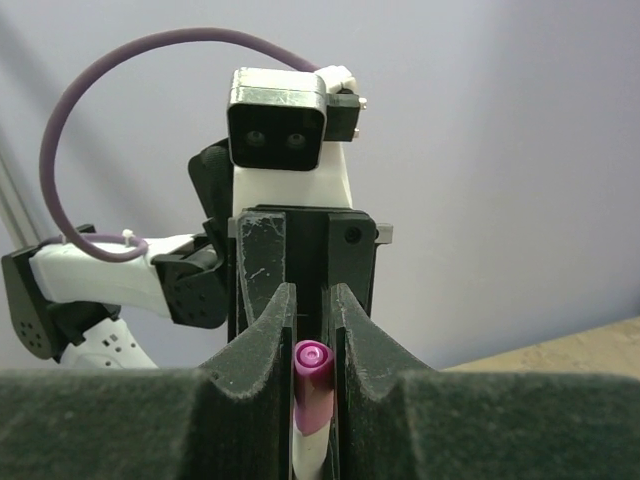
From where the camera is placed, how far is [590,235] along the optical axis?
0.741 m

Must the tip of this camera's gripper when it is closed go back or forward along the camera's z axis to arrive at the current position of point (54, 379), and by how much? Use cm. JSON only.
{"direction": "back", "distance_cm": 11.5}

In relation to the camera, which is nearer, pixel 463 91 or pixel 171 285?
pixel 171 285

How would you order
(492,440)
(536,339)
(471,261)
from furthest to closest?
(536,339)
(471,261)
(492,440)

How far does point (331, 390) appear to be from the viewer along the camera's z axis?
111 millimetres

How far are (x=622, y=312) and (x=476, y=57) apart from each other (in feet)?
1.765

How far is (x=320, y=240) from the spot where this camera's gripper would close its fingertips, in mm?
52

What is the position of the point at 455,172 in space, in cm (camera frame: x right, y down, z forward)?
(21.7, -10.8, 69.5)

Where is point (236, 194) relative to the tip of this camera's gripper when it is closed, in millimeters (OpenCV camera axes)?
(-38, -40, 59)

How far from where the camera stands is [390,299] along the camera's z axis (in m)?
0.750

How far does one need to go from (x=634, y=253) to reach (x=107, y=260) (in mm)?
834

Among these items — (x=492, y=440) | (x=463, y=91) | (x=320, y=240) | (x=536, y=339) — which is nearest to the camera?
(x=492, y=440)

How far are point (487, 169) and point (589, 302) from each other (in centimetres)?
32.6

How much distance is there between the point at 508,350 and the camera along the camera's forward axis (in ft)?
2.600

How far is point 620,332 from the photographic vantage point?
0.708 metres

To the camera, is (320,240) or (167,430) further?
(320,240)

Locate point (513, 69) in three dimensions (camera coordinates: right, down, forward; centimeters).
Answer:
(29.3, -25.9, 65.5)

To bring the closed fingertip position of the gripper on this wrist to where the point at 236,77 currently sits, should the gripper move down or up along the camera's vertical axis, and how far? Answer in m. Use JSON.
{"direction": "up", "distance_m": 0.086}

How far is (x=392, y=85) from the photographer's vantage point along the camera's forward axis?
2.133ft

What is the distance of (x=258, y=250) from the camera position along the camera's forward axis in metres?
0.184

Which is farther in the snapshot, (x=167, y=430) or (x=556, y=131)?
(x=556, y=131)

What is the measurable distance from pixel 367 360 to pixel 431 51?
0.654 meters

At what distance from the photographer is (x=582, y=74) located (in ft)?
2.177

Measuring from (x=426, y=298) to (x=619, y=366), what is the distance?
30.1 centimetres

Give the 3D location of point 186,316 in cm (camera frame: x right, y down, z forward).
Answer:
(-10.1, 5.8, 32.6)

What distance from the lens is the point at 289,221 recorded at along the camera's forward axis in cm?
19.8

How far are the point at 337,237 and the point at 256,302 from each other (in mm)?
44
